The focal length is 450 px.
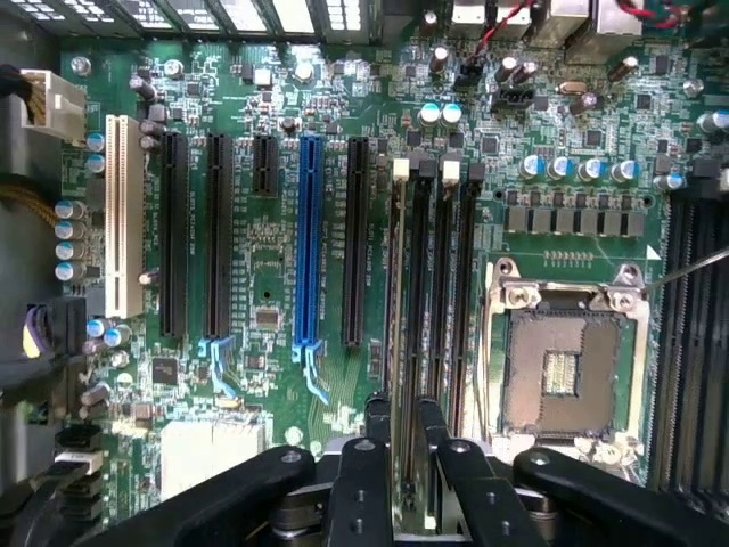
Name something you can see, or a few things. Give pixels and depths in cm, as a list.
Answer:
- motherboard [262,284]: 20.4 cm
- ram [399,331]: 20.0 cm
- empty processor socket [564,370]: 20.2 cm

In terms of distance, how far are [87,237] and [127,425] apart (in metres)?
0.089

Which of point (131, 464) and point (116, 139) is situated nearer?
point (116, 139)

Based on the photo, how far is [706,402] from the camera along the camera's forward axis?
0.201 metres

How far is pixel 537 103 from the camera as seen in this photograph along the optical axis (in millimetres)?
195

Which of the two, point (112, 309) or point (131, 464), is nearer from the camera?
point (112, 309)

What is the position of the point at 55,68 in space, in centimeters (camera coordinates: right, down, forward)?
(-13.8, -9.4, 19.8)

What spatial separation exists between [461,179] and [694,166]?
0.330ft

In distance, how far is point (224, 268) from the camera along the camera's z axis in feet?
0.657

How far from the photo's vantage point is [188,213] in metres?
0.201

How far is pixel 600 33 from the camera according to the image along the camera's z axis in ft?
0.546

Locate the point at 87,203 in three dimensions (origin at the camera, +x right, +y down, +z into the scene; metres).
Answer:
(-0.124, -0.034, 0.199)

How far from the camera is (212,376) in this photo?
0.190m

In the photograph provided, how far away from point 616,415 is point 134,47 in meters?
0.273

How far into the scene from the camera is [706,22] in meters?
0.183

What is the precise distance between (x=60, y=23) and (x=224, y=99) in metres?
0.072

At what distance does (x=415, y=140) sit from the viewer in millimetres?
197
